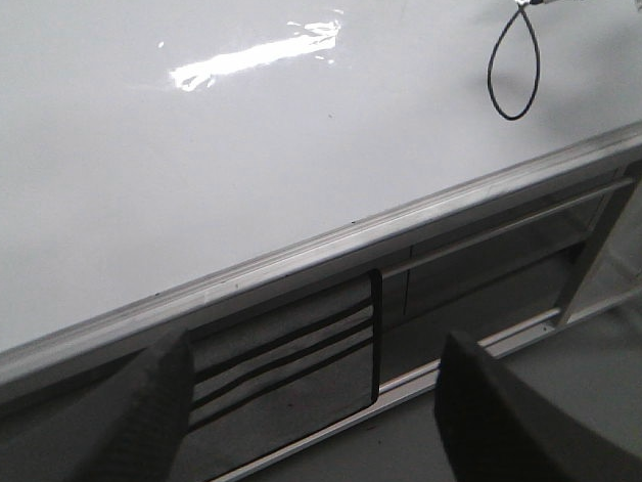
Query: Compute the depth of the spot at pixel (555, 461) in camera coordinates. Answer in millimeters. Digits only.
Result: 69
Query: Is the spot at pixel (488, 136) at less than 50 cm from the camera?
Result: Yes.
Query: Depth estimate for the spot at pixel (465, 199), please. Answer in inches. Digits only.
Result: 14.3
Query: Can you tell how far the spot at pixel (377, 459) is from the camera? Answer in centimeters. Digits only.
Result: 101.3
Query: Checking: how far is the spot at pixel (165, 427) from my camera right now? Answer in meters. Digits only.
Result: 0.094
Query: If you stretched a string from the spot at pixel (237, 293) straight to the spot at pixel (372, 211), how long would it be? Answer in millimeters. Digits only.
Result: 106
